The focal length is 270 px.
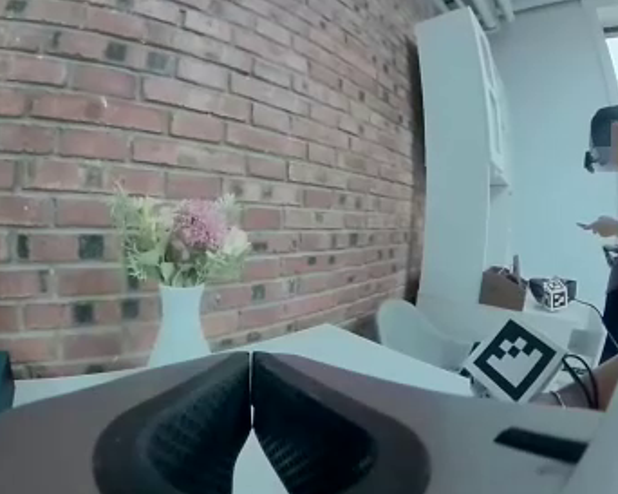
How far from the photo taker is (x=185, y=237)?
0.979ft

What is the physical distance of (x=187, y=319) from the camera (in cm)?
33.1

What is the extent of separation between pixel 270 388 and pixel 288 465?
28mm

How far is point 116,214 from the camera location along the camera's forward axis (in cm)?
27.4

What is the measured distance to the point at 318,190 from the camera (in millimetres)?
763

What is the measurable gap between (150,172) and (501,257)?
1.838m

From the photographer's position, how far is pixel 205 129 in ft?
1.639

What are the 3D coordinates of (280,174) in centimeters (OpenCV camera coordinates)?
(-6.6, -17.9, 65.9)

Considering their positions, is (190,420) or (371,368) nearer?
(190,420)

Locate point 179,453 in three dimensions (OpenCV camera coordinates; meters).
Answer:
(-0.032, 0.057, 0.060)

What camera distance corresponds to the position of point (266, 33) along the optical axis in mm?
573

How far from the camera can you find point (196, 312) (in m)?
0.342

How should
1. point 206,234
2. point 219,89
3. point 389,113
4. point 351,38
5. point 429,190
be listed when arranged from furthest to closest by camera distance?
point 429,190 → point 389,113 → point 351,38 → point 219,89 → point 206,234

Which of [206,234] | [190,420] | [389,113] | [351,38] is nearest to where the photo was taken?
[190,420]

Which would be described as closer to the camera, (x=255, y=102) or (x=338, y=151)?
(x=255, y=102)

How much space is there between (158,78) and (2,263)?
1.432 feet

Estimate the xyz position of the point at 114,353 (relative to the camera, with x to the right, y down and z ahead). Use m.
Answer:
(-0.355, 0.213, 0.423)

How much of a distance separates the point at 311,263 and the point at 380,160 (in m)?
0.491

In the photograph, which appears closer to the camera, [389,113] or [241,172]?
[241,172]

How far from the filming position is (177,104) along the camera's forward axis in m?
0.450

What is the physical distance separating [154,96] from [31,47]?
0.245 meters

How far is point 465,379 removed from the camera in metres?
0.530

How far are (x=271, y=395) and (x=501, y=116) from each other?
1664 millimetres
